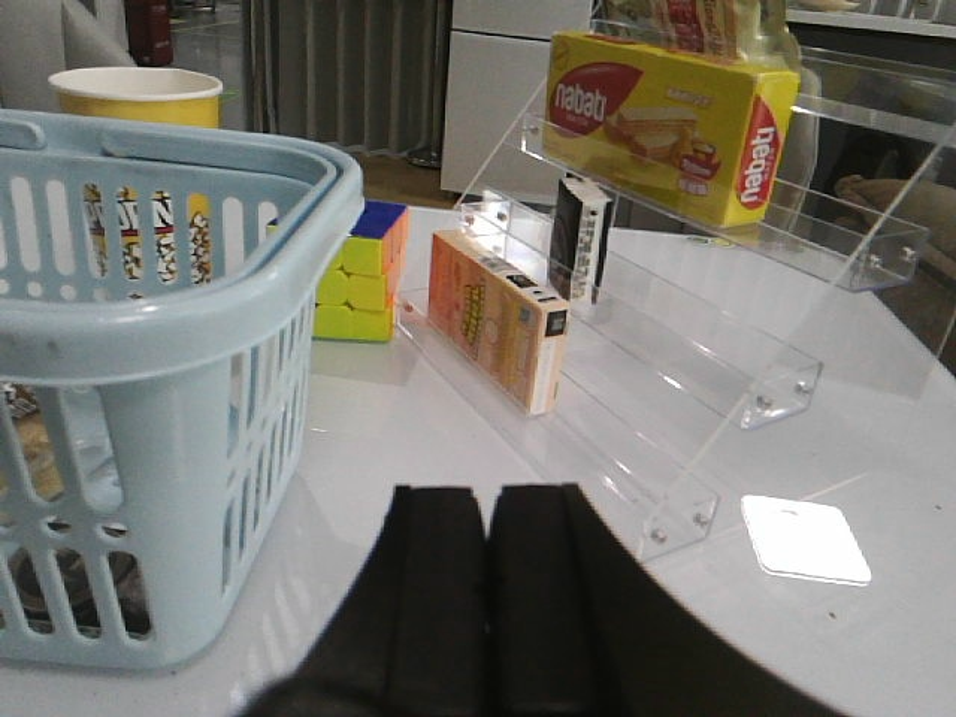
- distance between the nabati box at (665,120) and the cube at (359,269): 24.1 cm.
- the nabati box at (665,120) grip opening: 9.0 cm.
- distance camera to the orange box at (493,312): 51.9 cm.
